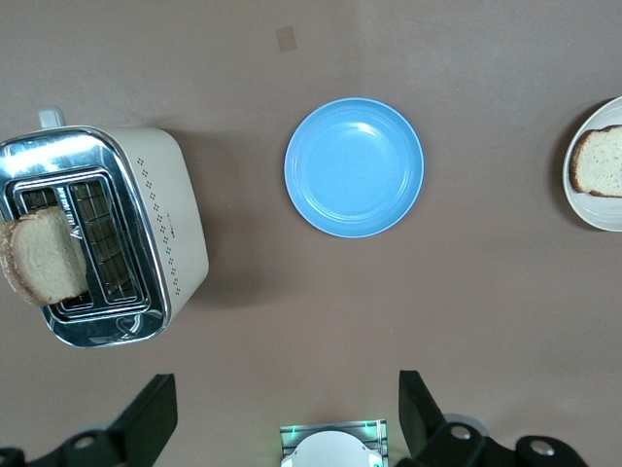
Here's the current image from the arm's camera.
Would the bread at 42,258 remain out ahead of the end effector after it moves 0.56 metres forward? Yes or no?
no
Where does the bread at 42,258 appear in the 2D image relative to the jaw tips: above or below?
above
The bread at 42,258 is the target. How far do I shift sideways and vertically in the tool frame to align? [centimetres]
left by 27.2 centimetres and up by 2.1 centimetres
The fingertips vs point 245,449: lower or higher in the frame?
higher
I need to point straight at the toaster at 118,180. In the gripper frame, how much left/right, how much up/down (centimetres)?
left by 19.3 centimetres and up by 10.1 centimetres
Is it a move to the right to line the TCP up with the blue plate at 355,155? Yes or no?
yes
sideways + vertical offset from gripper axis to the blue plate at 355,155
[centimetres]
right by 6.9 centimetres and up by 14.7 centimetres
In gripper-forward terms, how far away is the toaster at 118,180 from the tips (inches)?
around 9.1 inches
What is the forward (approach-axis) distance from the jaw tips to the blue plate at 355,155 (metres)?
around 0.394 metres
